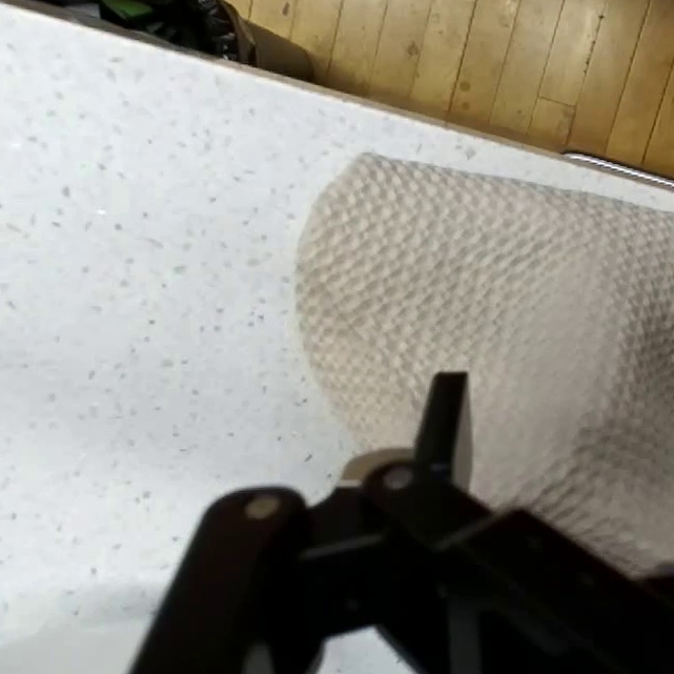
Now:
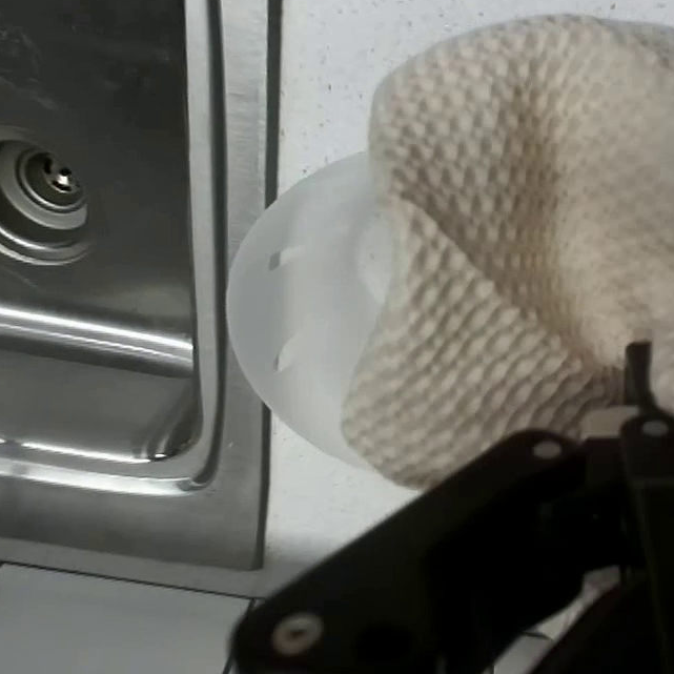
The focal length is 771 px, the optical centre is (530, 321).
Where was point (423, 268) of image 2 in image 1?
moved
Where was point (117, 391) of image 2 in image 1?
out of view
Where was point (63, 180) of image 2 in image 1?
out of view
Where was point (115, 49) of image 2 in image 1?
out of view
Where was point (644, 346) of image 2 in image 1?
moved
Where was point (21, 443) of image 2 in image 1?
out of view
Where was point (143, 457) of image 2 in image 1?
out of view
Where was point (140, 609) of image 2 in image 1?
out of view
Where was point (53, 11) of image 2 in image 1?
out of view
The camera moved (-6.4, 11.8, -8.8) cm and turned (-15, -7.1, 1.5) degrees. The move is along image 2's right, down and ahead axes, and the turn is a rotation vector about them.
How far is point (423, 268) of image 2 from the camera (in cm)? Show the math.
Match in image 1: it moved, so can't triangulate
Depth: about 16.1 cm
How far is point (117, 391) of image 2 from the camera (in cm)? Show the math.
Match in image 1: out of view, so can't triangulate
Depth: about 57.5 cm
